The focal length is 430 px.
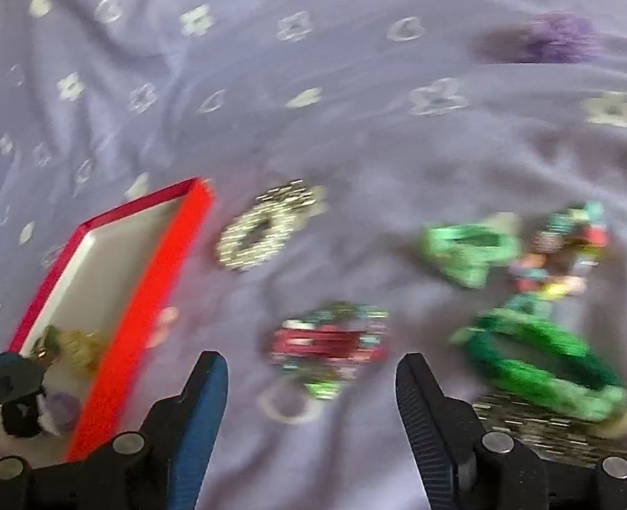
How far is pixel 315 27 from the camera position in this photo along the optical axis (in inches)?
18.56

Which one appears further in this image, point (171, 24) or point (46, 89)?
point (46, 89)

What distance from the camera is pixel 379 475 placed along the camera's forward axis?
0.533 feet

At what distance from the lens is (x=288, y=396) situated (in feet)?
0.705

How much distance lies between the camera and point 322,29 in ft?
1.535

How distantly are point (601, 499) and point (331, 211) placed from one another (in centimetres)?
25.7

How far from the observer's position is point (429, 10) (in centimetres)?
40.9

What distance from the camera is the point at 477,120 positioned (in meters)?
0.289

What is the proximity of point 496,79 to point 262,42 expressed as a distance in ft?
1.025

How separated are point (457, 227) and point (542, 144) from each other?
0.091 meters

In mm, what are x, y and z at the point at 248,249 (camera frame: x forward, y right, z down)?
(301, -46, -4)

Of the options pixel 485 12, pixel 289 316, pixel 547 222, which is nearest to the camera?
pixel 547 222

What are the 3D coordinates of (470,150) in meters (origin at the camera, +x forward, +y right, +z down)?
(0.272, 0.108, -0.071)

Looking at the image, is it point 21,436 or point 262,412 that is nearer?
point 262,412

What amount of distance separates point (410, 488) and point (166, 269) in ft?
0.806

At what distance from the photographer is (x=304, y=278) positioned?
270 millimetres

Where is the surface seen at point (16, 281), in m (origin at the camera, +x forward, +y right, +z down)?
(0.487, -0.412, 0.038)

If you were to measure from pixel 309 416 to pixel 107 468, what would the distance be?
14.4cm

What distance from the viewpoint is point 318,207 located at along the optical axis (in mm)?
306

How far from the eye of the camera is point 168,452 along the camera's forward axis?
75 millimetres

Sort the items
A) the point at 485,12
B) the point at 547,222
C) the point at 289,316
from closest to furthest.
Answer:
1. the point at 547,222
2. the point at 289,316
3. the point at 485,12

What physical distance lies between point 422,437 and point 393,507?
0.086m

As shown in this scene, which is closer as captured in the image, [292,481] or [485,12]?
[292,481]
